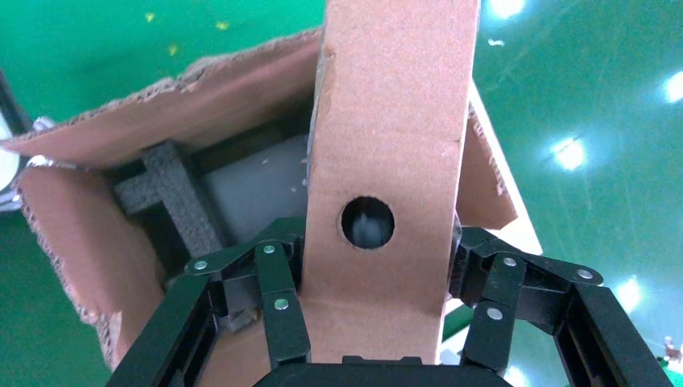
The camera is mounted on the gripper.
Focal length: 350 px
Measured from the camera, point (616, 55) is 0.652 metres away.
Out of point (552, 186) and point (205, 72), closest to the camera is point (205, 72).
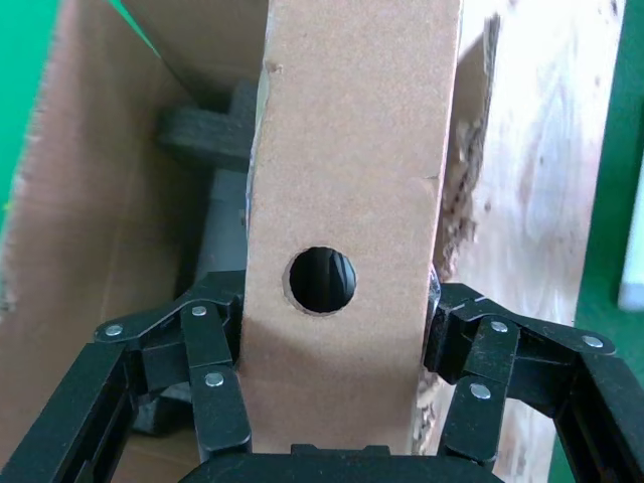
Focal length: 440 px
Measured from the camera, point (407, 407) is 0.123 metres away.
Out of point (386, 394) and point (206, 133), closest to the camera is point (386, 394).
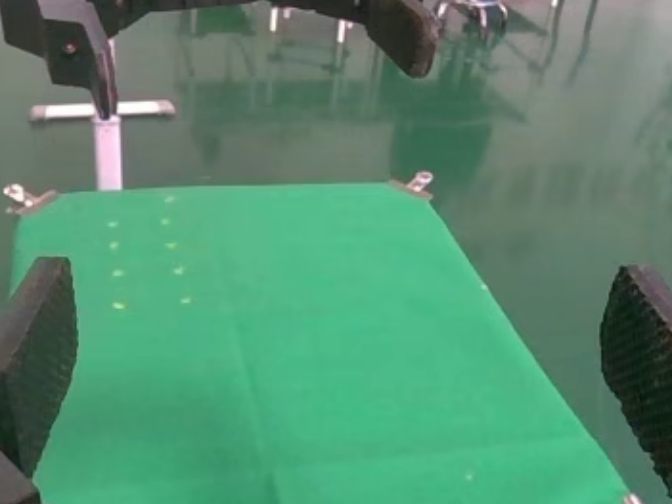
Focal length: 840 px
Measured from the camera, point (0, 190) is 2.270 metres away.
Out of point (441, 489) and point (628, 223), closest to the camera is point (441, 489).
